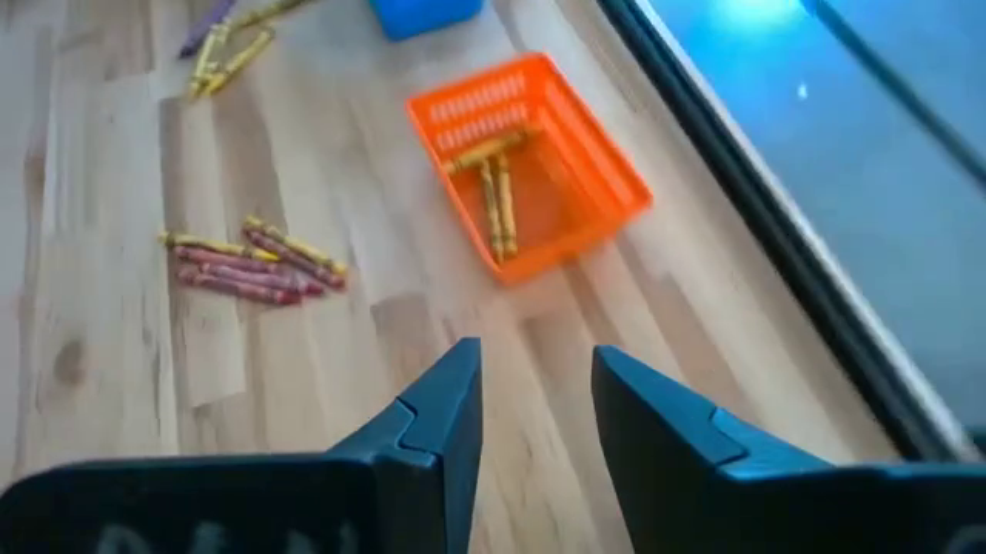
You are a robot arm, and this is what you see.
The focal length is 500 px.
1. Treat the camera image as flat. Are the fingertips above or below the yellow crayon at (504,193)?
The fingertips appear below the yellow crayon at (504,193) in the camera image.
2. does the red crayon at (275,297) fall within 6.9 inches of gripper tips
no
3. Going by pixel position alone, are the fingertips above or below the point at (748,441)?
In the image, the fingertips are above the point at (748,441).
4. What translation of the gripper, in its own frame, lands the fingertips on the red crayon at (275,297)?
In the end effector's own frame, reaching the red crayon at (275,297) takes a move of 6.6 inches left, 3.1 inches down and 8.7 inches forward.
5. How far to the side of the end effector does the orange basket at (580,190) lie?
1.9 inches right to line up with the orange basket at (580,190).
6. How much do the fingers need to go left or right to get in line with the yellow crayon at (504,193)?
0.3 inches left or so.
